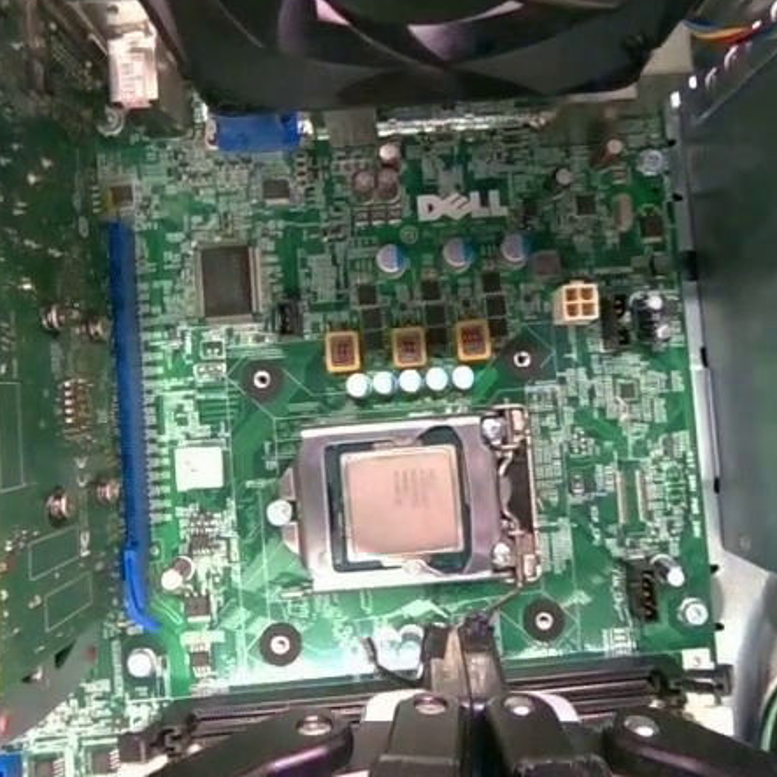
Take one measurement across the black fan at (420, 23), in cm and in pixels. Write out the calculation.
True span: about 9.4 cm
Edges: (156, 23), (676, 23)
Span in pixels = 676 - 156 = 520 px
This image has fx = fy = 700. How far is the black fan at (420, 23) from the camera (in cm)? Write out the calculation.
Distance = focal length * true span / span in pixels = 700 * 9.4 / 520 = 12.7 cm
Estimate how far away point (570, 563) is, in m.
0.199
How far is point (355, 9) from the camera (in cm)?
11.7
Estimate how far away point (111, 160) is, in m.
0.201
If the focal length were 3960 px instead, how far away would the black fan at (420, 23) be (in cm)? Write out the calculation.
Distance = focal length * true span / span in pixels = 3960 * 9.4 / 520 = 71.6 cm
